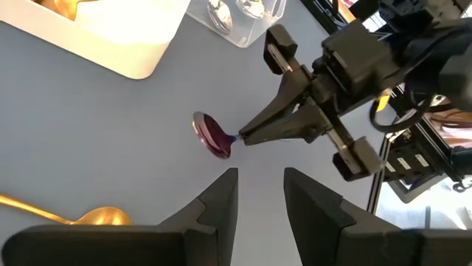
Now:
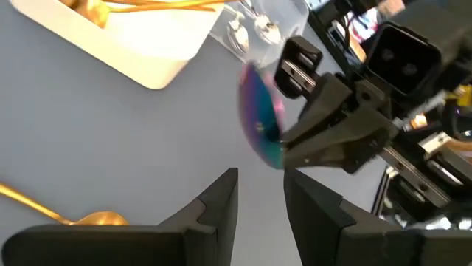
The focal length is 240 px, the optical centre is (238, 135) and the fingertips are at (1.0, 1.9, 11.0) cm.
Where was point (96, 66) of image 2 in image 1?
[76, 62]
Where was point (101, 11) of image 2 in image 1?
[69, 2]
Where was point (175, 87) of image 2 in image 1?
[159, 73]
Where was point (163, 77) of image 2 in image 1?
[146, 65]
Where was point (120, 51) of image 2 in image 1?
[96, 42]
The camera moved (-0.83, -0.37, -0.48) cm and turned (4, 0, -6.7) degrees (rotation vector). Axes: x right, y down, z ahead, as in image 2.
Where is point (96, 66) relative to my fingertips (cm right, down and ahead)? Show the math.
Match in image 1: (76, 62)
Lens distortion: small
Corrected for the turn = (76, 62) rotated by (-4, 0, 6.7) degrees = (88, 62)
Parallax in x = 88 - 96 = -8 px, too small to triangulate
Depth by eye ~ 26.5 cm
Right of the camera = (x - centre x) * depth / focal length = (96 - 238) * 26.5 / 240 = -15.7 cm
Down from the camera = (y - centre y) * depth / focal length = (66 - 135) * 26.5 / 240 = -7.6 cm
Offset = (right, down, depth) - fingertips = (-15.7, -7.6, 26.5) - (1.0, 1.9, 11.0) = (-16.7, -9.5, 15.5) cm
Between the fingers? no
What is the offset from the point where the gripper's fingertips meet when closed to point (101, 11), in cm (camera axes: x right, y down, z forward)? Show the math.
Match in image 1: (69, 2)
Lens distortion: small
Corrected for the turn = (69, 2) rotated by (-4, 0, 6.7) degrees = (90, 5)
Parallax in x = 90 - 101 = -11 px
Pixels from centre = 90 - 238 = -148 px
Depth = (focal length * move right - pixels from centre * move ahead) / parallax = (240 * (-0.83) - (-148) * (-0.48)) / (-11) = (-199.2 - 71.04) / (-11) = -270.24 / (-11) = 24.6 cm
Right of the camera ~ -14.3 cm
Down from the camera ~ -12.9 cm
Offset = (right, down, depth) - fingertips = (-14.3, -12.9, 24.6) - (1.0, 1.9, 11.0) = (-15.3, -14.8, 13.6) cm
Between the fingers? no
